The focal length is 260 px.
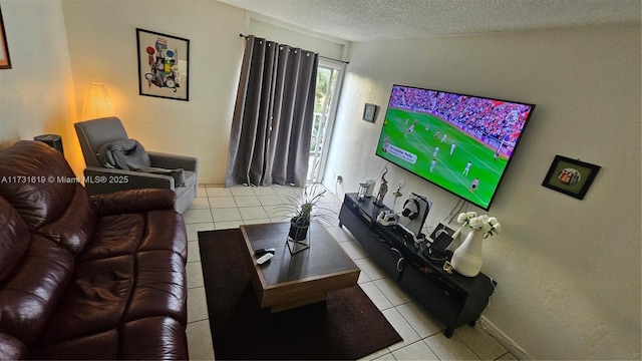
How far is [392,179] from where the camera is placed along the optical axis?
2980 mm

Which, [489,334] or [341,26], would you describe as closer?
[489,334]

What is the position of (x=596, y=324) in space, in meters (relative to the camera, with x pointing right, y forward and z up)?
(1.62, 1.54, -0.85)

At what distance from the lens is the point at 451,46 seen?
2.38 meters

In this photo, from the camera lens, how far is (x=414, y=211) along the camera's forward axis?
7.68 ft

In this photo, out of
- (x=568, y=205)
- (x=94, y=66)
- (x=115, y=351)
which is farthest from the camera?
(x=94, y=66)

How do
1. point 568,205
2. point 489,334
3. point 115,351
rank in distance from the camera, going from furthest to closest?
point 489,334 > point 568,205 > point 115,351

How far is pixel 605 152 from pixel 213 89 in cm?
360

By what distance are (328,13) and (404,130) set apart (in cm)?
136

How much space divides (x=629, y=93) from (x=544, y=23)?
64 cm

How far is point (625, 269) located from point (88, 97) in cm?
437

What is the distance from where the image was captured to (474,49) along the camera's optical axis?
2201 mm

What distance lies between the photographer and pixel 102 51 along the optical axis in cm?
269

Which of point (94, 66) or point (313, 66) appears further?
point (313, 66)

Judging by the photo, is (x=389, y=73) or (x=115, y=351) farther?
(x=389, y=73)

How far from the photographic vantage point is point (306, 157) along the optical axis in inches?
159

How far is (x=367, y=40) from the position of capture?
338 cm

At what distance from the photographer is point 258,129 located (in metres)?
3.62

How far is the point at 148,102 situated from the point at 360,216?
2.73 metres

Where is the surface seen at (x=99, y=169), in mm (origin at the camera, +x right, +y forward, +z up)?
(-1864, 2205, 89)

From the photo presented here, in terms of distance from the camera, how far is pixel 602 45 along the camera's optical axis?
1.53 m

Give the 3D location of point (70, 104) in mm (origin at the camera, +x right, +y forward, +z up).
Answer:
(-2539, 2654, 768)

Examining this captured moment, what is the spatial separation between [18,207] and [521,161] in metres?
3.01
